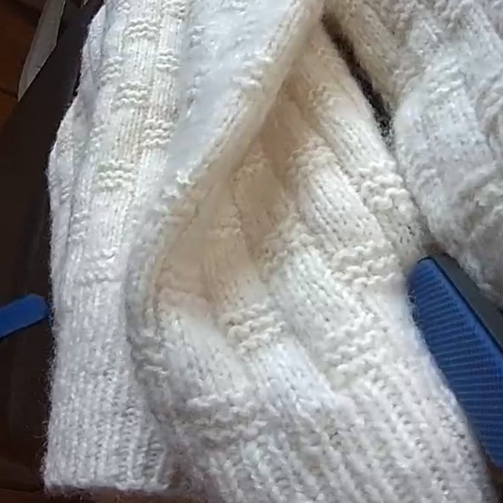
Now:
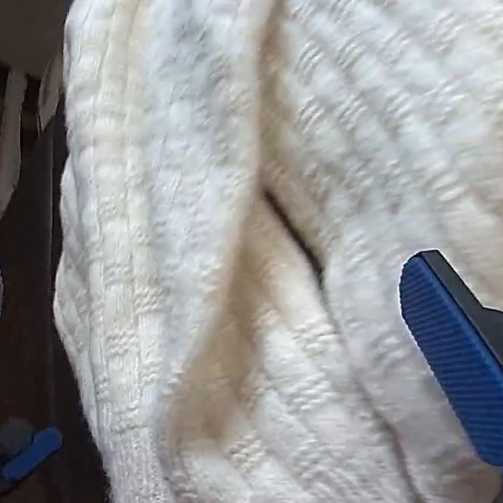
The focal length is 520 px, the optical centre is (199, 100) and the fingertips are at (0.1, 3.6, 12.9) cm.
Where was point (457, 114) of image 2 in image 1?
out of view
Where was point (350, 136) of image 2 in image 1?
out of view
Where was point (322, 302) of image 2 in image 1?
[388, 148]
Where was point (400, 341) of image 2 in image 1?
out of view
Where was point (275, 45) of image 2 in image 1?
out of view
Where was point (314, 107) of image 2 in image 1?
out of view
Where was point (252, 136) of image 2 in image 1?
out of view
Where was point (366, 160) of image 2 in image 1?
out of view
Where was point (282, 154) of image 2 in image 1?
out of view
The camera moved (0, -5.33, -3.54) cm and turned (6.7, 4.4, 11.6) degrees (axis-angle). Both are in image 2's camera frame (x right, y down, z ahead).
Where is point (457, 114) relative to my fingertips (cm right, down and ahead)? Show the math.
In image 1: out of view, so can't triangulate
Depth by eye ≈ 13.4 cm
Right of the camera ≈ 7.3 cm
Down from the camera ≈ 0.4 cm
Offset = (right, down, depth) − fingertips = (7.3, 0.4, 13.4) − (0.1, 3.6, 12.9) = (7.2, -3.2, 0.5) cm
Would closing now pinch that exact spot? no
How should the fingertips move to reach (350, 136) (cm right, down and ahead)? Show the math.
In image 1: out of view, so can't triangulate
Depth by eye ≈ 18.6 cm
Right of the camera ≈ 5.6 cm
Down from the camera ≈ 1.3 cm
Offset = (right, down, depth) − fingertips = (5.6, 1.3, 18.6) − (0.1, 3.6, 12.9) = (5.5, -2.3, 5.7) cm
Would closing now pinch that exact spot? no
